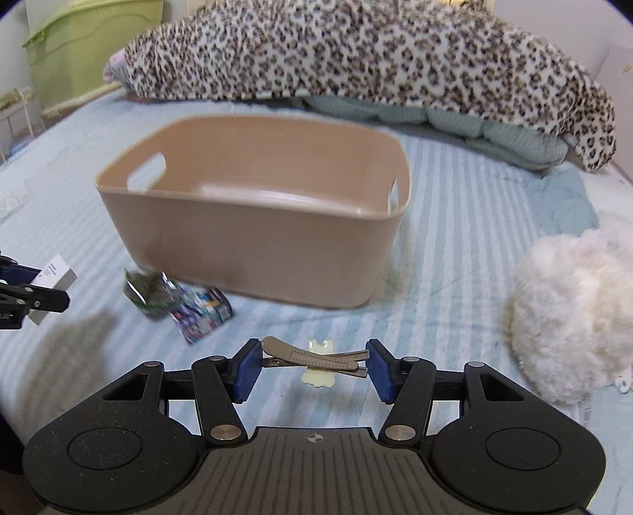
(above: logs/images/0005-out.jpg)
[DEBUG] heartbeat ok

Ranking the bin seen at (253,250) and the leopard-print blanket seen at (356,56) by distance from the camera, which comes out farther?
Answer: The leopard-print blanket, by depth.
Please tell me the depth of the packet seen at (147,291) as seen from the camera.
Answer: Approximately 25.2 centimetres.
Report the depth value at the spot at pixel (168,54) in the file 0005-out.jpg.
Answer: The depth is 60.5 centimetres.
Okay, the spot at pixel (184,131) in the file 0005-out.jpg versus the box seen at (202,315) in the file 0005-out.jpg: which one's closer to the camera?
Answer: Should be the box seen at (202,315) in the file 0005-out.jpg.
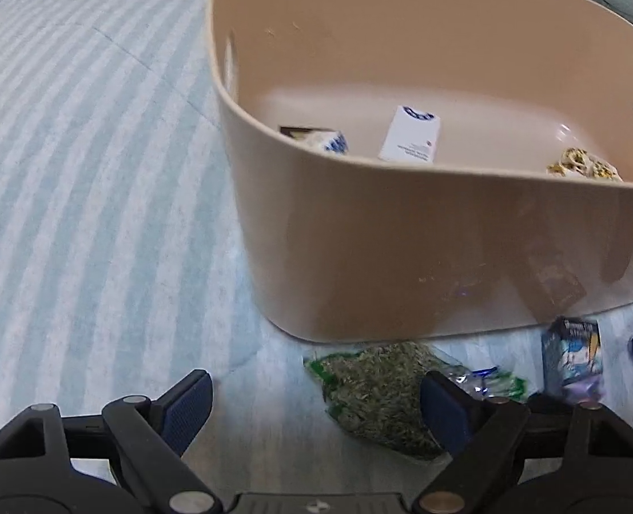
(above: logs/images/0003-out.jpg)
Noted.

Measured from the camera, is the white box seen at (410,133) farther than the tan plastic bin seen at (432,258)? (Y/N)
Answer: Y
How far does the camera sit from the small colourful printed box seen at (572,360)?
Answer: The camera is 16.2 centimetres from the small colourful printed box seen at (572,360).
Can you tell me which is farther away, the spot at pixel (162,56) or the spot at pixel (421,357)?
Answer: It's the spot at pixel (162,56).
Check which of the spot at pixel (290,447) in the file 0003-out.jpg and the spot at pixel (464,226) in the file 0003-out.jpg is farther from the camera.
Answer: The spot at pixel (290,447) in the file 0003-out.jpg sits farther back.
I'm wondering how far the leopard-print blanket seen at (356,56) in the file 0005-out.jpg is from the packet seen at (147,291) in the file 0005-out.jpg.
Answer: Best guess: 61.0 centimetres.
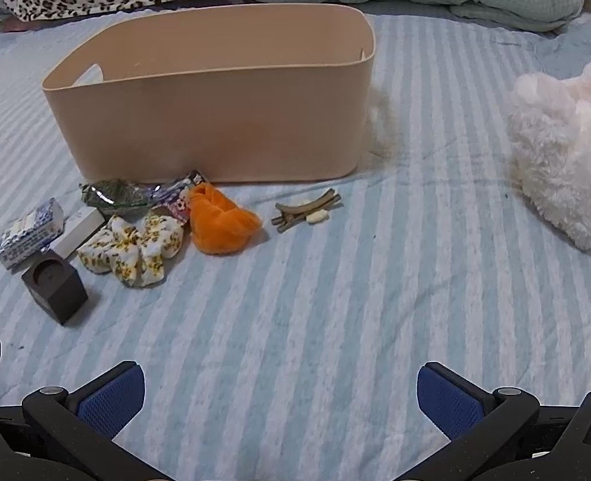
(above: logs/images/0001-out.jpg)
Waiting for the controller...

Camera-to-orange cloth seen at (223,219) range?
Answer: The depth is 31.6 centimetres.
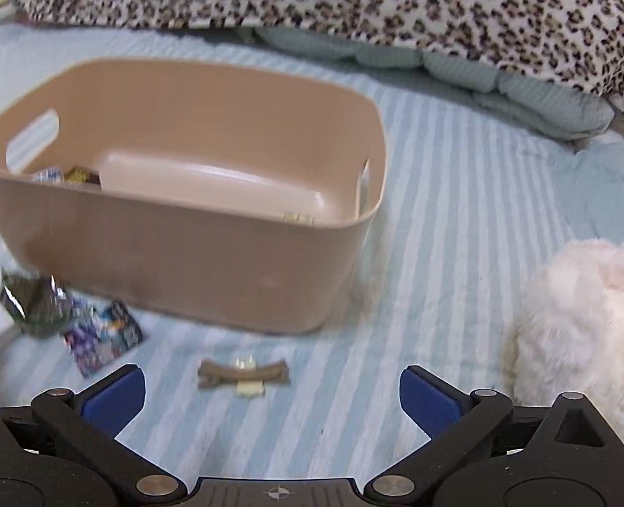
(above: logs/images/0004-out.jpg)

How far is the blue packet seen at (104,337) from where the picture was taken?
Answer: 22.6 centimetres from the camera.
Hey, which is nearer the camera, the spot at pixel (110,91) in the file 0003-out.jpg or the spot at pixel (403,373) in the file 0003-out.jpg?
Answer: It's the spot at pixel (403,373) in the file 0003-out.jpg.
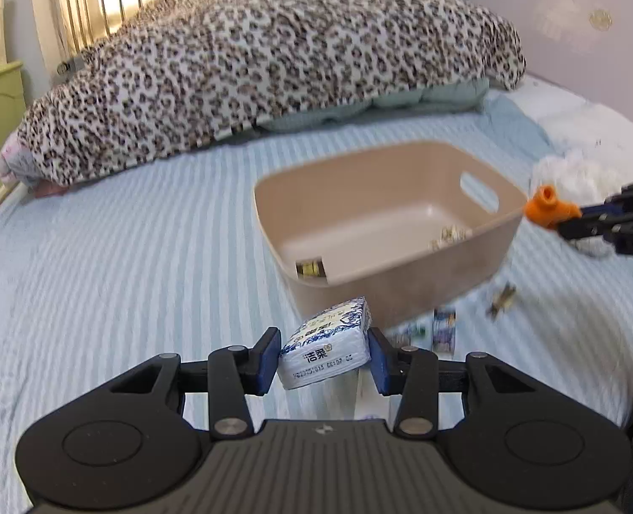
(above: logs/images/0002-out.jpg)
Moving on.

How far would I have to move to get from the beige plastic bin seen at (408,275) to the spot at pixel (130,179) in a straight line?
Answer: 66.8 centimetres or so.
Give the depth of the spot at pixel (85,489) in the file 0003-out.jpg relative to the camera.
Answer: 5.6 centimetres, roughly.
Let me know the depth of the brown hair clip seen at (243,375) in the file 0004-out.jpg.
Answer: The camera is 24.8 centimetres from the brown hair clip seen at (243,375) in the file 0004-out.jpg.
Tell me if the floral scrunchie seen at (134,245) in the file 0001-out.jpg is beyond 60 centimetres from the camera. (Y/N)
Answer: N
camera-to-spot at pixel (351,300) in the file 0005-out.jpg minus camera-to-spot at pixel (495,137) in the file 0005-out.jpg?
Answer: My estimate is -29.8 centimetres.
